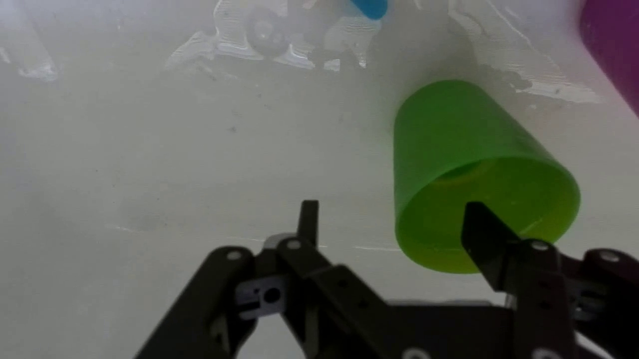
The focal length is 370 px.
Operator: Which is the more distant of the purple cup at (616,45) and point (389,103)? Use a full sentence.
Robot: Between the purple cup at (616,45) and point (389,103), the more distant from the lens is point (389,103).
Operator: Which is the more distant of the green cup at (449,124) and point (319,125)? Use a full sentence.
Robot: Between the green cup at (449,124) and point (319,125), the more distant from the lens is point (319,125).
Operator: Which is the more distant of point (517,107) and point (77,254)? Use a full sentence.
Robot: Between point (517,107) and point (77,254), the more distant from the lens is point (77,254).
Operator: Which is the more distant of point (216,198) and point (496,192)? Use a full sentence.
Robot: Between point (216,198) and point (496,192), the more distant from the lens is point (216,198).
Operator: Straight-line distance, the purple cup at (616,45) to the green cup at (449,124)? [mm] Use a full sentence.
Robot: The straight-line distance between the purple cup at (616,45) and the green cup at (449,124) is 71 mm.
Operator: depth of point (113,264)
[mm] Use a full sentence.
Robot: The range from the camera to point (113,264) is 269 mm.
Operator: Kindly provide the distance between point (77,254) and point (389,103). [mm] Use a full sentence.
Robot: Point (77,254) and point (389,103) are 238 mm apart.
